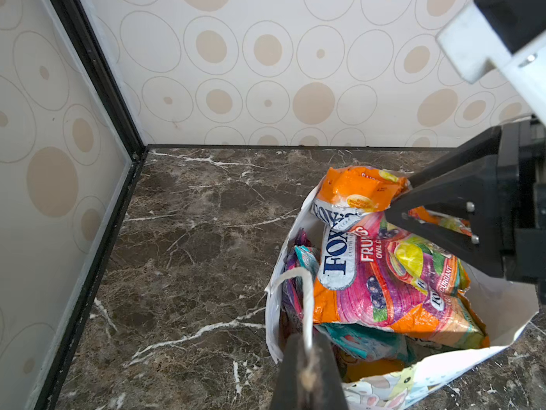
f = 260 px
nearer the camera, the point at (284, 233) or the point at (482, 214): point at (482, 214)
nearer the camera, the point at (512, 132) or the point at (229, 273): point at (512, 132)
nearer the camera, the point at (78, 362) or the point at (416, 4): point at (78, 362)
